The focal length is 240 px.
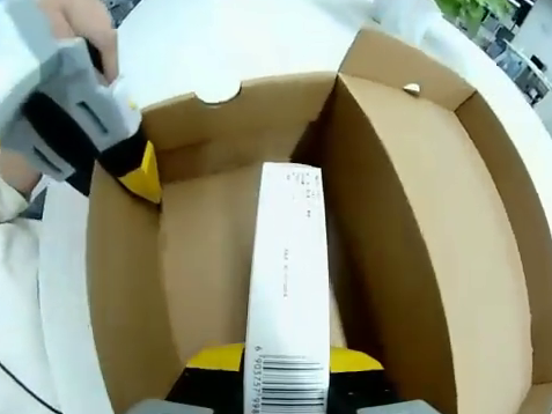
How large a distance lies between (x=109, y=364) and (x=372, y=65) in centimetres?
22.9

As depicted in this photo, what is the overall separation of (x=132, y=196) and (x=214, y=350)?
118 mm

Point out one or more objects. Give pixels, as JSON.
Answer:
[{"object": "lid", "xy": [488, 244]}]

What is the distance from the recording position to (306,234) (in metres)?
0.10

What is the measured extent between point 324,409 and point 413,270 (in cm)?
7.7

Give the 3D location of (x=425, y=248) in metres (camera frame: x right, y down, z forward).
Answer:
(0.067, 0.017, 0.094)

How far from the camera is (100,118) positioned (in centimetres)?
9.3

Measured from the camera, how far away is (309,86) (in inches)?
5.61

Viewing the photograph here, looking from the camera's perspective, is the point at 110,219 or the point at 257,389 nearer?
the point at 257,389

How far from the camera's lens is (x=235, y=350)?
87 millimetres

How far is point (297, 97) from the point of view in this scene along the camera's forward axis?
14.9 cm

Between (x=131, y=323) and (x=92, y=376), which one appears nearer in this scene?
(x=131, y=323)

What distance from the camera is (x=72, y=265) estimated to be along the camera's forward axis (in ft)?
0.56

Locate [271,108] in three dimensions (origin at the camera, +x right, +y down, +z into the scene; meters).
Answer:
(-0.003, -0.066, 0.152)

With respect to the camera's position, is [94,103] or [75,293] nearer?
[94,103]

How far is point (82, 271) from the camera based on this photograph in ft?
0.56

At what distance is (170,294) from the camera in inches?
6.46

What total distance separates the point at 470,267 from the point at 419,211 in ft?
0.16
